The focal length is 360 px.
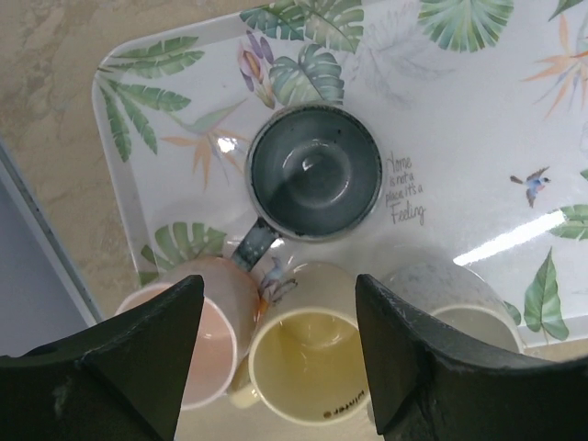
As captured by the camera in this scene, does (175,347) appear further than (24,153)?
No

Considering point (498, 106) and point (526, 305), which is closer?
point (498, 106)

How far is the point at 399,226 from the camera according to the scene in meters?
0.296

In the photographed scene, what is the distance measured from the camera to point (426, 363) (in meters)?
0.071

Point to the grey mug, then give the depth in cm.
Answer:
[314,172], 28.7 cm

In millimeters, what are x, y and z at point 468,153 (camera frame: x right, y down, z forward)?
(136, -56, 286)

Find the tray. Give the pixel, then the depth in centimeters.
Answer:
[459, 110], 28.2 centimeters

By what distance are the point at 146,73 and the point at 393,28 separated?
0.205 m

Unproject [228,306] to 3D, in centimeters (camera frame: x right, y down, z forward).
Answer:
(-4.6, 5.4, 23.3)

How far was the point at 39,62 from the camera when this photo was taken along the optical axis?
1.004 ft

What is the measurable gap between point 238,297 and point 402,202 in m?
0.151

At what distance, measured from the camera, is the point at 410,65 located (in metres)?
0.280

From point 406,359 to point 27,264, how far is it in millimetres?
386

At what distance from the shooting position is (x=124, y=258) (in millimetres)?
325

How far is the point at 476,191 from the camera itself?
0.950 ft

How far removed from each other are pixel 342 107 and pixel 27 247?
0.328 metres

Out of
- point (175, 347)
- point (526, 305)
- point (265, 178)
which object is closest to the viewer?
point (175, 347)

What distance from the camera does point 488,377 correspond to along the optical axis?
4.8 cm

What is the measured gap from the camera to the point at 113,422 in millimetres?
75

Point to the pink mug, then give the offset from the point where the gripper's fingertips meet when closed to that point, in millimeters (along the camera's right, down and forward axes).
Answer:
[207, 340], offset (-65, 69, 137)
